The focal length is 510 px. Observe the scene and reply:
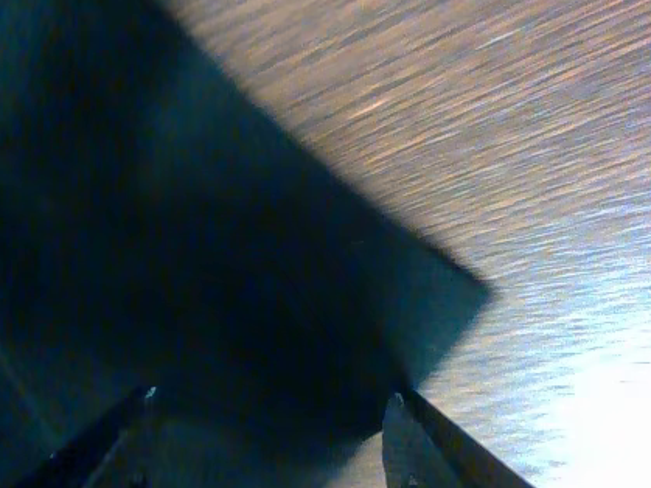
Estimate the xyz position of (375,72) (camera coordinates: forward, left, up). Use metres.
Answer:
(0.107, -0.010, 0.036)

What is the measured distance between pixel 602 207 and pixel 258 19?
81 millimetres

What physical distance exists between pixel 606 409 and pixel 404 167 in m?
0.062

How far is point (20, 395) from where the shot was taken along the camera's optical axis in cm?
13.0

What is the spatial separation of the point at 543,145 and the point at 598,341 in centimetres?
4.0

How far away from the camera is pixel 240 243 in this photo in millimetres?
115

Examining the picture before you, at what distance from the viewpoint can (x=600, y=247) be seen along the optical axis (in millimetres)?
104

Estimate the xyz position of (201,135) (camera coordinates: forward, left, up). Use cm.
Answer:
(11.4, 2.9, 2.5)

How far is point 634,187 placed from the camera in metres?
0.103

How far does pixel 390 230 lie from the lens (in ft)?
0.359

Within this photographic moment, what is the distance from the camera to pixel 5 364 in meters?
0.130

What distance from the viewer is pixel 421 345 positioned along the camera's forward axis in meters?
0.110

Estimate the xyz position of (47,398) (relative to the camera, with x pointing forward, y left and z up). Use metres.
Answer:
(0.128, 0.075, -0.042)

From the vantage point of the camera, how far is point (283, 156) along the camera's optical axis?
11.1 centimetres

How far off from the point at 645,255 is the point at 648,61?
37mm

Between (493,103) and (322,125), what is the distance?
3.5 cm

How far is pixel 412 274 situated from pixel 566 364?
35mm

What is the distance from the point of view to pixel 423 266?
0.109 metres
